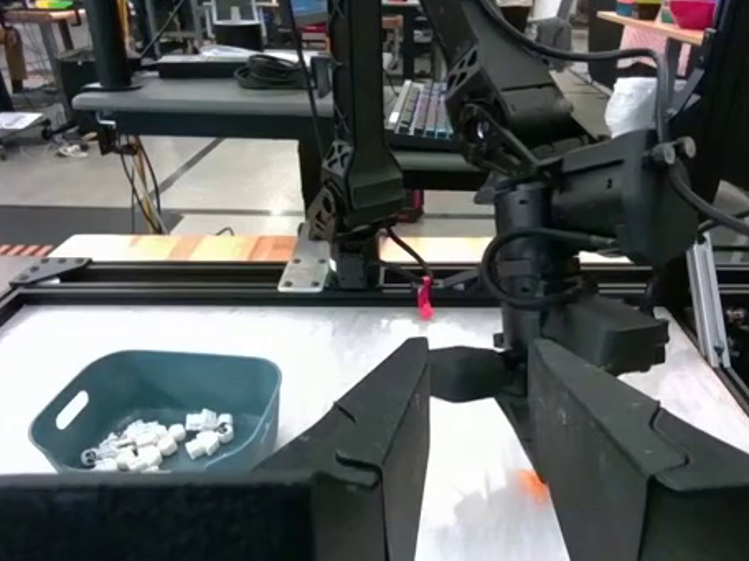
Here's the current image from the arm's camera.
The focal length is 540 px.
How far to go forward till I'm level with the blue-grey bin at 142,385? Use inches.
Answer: 10.6 in
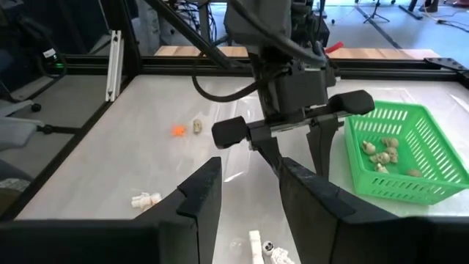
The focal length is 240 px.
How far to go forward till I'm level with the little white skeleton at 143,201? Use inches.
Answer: 5.7 in
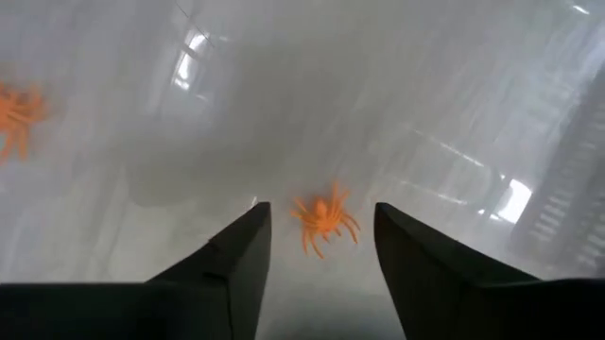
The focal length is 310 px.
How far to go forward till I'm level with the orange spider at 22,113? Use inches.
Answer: 0.4 in
